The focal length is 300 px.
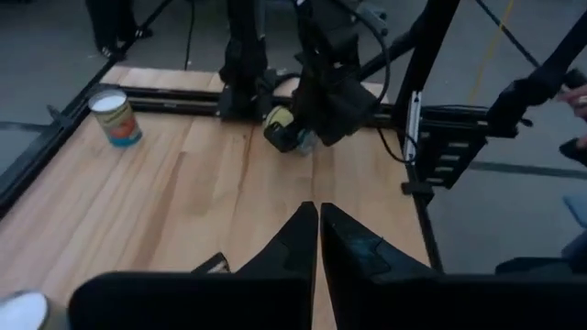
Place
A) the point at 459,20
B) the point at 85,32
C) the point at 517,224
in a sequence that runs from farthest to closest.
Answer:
1. the point at 459,20
2. the point at 85,32
3. the point at 517,224

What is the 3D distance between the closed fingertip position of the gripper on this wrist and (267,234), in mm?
414

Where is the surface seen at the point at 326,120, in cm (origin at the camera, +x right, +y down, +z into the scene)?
(5.4, -8.2, 51.2)

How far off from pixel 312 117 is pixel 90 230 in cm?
42.2

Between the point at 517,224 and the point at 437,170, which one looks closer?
the point at 437,170

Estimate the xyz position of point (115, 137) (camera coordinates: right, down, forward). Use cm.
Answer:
(-37.0, -6.2, 60.4)

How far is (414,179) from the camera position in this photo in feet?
2.00

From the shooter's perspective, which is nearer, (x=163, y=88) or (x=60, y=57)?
(x=163, y=88)

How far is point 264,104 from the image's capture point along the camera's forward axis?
685 millimetres

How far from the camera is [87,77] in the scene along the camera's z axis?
229.1cm

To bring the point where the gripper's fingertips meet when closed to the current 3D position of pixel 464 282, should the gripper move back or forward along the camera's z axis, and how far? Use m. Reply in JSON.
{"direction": "back", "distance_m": 0.075}

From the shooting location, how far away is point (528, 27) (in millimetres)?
3325

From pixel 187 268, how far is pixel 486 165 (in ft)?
6.60

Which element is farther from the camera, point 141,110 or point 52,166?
point 141,110

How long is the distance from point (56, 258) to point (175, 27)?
3046 millimetres

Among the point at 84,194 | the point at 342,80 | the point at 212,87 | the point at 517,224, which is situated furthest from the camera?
the point at 517,224

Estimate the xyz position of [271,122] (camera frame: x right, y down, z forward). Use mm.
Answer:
(-44, -86, 559)

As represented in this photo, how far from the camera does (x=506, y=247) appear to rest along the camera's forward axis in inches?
59.31

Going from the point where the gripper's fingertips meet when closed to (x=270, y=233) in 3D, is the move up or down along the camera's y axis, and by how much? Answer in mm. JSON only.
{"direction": "down", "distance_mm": 93}

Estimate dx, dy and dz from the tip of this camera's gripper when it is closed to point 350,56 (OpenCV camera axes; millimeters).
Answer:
(69, -179, 316)

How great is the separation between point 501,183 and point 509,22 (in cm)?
270.6

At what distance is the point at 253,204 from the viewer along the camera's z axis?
547 mm

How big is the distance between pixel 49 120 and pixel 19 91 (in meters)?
0.47

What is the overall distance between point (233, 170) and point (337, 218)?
528 millimetres

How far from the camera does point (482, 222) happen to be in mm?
1602

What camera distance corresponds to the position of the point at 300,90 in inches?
19.77

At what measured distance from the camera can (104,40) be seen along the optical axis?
8.413ft
